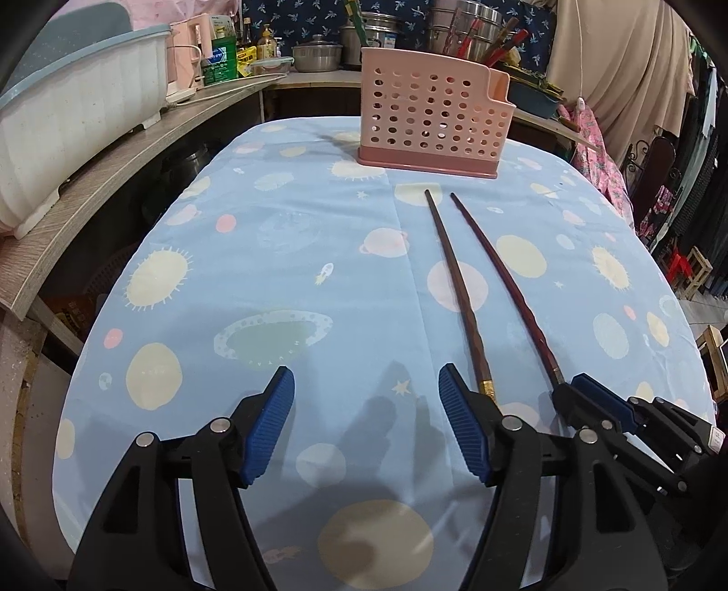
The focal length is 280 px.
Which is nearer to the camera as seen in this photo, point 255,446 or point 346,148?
point 255,446

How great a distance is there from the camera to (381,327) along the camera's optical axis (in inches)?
6.72

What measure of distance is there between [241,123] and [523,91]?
883 mm

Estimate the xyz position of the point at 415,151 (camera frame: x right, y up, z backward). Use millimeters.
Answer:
(59, 168, -294)

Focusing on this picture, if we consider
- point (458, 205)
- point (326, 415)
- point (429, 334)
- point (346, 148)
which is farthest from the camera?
point (346, 148)

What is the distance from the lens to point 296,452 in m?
0.121

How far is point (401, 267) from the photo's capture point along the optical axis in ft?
0.667

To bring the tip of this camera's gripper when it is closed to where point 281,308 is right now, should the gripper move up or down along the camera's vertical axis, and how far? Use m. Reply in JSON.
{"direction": "up", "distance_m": 0.026}

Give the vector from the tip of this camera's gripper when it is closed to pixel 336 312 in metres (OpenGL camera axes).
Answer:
(-0.018, 0.024, -0.045)

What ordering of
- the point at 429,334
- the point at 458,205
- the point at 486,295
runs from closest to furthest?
the point at 429,334 < the point at 486,295 < the point at 458,205

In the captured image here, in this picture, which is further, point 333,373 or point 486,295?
point 486,295

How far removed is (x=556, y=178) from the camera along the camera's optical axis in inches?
14.10

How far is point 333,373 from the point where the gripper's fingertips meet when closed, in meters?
0.028

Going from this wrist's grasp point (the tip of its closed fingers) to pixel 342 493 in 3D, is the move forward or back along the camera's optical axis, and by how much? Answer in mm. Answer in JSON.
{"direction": "back", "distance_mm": 21}

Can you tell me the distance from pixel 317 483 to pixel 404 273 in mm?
147

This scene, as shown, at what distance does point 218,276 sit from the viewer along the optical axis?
0.189m

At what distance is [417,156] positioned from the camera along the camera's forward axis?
29.9 centimetres

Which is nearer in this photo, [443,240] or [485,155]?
[443,240]

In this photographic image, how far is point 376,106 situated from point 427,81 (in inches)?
2.56

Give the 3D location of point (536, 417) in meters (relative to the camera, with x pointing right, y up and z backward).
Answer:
(0.103, -0.074, -0.134)

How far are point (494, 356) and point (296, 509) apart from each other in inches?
5.63

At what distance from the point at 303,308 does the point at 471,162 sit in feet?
0.900

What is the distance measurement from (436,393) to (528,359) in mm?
71

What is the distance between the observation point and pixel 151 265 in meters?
0.193

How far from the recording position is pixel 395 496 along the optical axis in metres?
0.109

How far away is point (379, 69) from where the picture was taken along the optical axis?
8.74 inches

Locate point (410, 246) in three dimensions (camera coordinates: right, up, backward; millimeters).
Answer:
(36, 39, -218)
